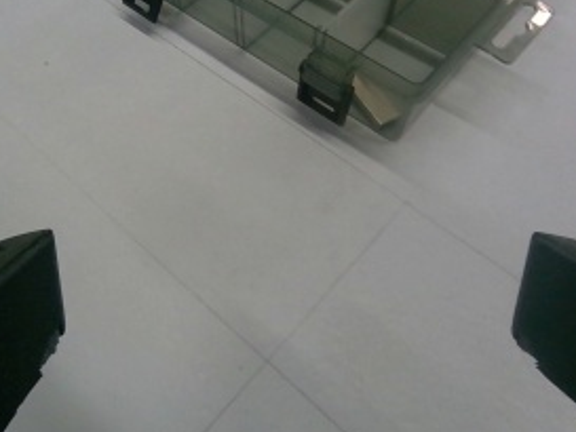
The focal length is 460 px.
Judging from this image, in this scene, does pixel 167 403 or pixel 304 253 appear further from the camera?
pixel 304 253

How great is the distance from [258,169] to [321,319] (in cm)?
7.5

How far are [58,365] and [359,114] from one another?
0.170 metres

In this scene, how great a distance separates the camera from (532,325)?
0.091 meters

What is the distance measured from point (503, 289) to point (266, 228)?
100 mm

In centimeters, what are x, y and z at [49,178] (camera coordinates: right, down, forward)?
(-11.4, -1.8, 21.0)

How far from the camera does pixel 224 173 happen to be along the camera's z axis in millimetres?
214

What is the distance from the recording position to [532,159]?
22.3cm

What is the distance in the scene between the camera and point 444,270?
0.197 metres

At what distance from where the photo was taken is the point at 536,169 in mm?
221

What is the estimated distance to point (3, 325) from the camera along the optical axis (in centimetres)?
6.7

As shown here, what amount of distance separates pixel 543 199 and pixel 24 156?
24.3 centimetres

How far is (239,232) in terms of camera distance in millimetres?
201

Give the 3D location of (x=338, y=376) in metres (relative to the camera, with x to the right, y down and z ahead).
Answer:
(0.019, 0.061, 0.176)

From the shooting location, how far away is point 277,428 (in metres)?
0.167

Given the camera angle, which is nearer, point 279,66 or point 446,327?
point 446,327

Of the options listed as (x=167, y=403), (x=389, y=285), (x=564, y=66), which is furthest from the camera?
(x=564, y=66)

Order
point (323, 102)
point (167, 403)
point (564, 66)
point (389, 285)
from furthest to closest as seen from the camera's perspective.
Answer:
point (564, 66) > point (323, 102) > point (389, 285) > point (167, 403)

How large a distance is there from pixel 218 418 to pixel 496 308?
11.8 centimetres

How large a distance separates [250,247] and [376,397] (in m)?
0.077

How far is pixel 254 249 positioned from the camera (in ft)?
0.649

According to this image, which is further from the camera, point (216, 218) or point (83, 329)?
point (216, 218)

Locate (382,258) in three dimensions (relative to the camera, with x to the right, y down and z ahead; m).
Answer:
(0.039, 0.018, 0.198)
